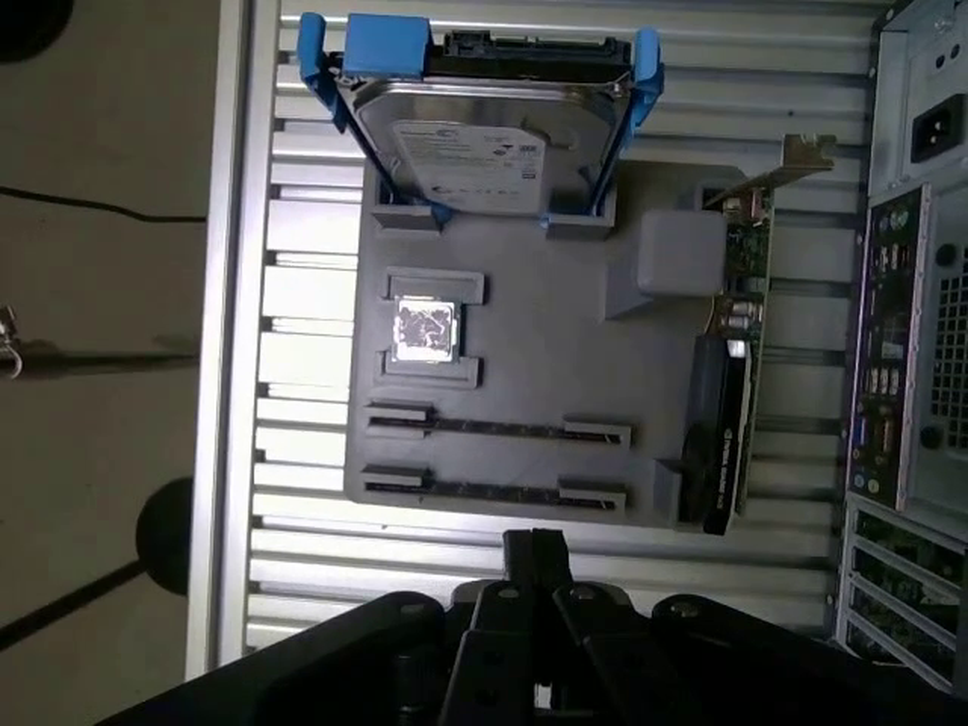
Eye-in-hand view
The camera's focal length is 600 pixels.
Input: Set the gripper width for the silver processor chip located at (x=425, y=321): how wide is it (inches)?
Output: 1.5 inches
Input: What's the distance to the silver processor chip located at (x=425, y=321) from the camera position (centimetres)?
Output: 33.2 centimetres
